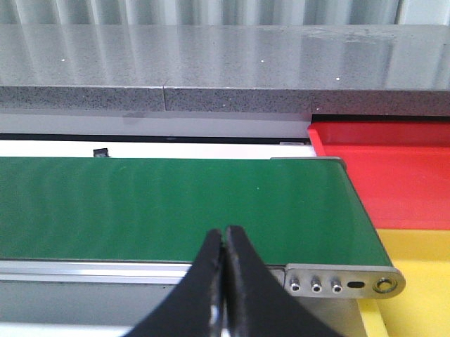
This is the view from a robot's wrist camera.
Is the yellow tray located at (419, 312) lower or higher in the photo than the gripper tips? lower
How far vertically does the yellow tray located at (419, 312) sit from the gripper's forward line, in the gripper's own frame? 5.7 inches down
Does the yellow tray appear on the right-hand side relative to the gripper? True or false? true
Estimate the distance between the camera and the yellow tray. approximately 11.1 inches
